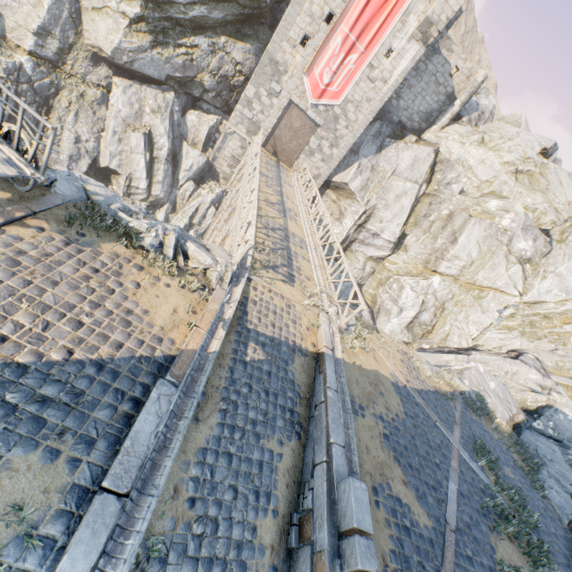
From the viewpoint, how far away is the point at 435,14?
60.7 ft

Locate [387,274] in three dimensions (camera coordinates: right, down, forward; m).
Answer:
(8.85, -0.97, 24.94)

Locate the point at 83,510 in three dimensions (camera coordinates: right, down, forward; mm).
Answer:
(-2339, 2597, 3305)

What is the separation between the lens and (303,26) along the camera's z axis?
1889cm

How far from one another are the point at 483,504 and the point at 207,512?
781cm

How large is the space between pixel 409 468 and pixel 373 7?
82.7 ft

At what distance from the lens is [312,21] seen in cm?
1875

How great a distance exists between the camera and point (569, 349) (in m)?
18.9

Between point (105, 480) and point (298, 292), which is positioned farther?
point (298, 292)

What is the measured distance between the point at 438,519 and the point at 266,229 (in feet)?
34.4

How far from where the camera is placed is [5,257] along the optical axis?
4762mm

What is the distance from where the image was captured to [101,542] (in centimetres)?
314

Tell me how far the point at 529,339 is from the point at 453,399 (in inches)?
497

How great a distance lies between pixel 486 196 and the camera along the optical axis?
23922 millimetres

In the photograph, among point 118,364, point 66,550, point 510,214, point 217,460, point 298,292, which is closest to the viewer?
point 66,550

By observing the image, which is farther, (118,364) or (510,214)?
(510,214)

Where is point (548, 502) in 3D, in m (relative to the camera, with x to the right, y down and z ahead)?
(9.74, 8.05, 10.62)

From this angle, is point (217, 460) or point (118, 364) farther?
point (217, 460)

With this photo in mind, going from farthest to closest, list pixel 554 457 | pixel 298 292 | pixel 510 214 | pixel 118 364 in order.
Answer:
pixel 510 214 > pixel 554 457 > pixel 298 292 > pixel 118 364

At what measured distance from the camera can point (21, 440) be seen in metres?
3.40

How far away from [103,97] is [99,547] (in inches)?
1002

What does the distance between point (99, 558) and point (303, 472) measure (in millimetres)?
4105

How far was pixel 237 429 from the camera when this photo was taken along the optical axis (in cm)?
595
